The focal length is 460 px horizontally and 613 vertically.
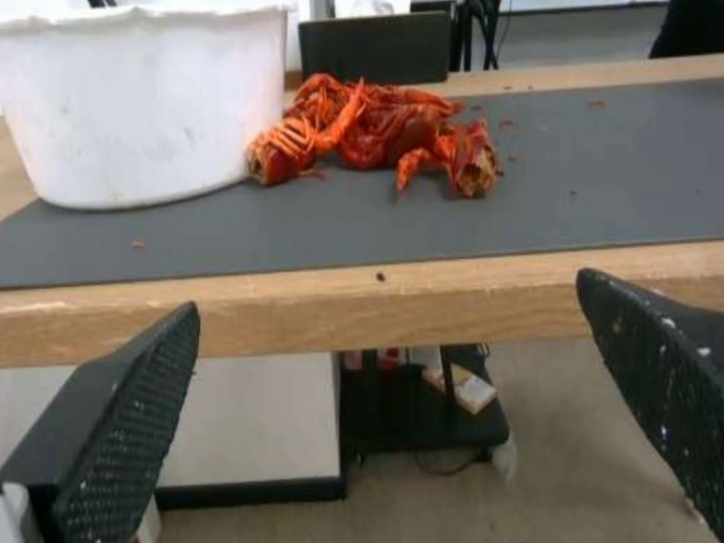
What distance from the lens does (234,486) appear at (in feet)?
3.67

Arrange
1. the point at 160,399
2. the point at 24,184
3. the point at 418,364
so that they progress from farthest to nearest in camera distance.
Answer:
the point at 418,364, the point at 24,184, the point at 160,399

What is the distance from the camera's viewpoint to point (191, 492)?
3.673ft

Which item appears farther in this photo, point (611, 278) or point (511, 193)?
point (511, 193)

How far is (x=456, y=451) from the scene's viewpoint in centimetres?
122.7

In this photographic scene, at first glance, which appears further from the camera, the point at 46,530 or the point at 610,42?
the point at 610,42

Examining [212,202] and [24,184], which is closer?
[212,202]

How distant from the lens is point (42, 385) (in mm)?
1031

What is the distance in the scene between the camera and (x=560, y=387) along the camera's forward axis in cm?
141.5

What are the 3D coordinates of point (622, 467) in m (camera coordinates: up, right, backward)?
(-0.371, 0.657, -1.169)

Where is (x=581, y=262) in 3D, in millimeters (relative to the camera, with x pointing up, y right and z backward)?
(3, 98, -206)

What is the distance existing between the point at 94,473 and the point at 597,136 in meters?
0.40

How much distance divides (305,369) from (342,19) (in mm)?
592

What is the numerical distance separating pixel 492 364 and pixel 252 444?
80.7 cm

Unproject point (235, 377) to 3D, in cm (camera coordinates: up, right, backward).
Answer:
(-18.3, -29.2, -104.4)

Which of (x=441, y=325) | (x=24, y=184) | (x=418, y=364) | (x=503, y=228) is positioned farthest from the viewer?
(x=418, y=364)

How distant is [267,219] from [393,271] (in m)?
0.09

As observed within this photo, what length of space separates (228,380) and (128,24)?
0.88 metres

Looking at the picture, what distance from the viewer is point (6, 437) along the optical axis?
3.506ft

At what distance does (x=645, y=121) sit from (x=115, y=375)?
0.46 m

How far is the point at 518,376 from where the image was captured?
4.789 ft

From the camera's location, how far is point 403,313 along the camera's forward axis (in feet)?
0.65

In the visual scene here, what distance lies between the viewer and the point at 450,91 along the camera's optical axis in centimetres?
62.6
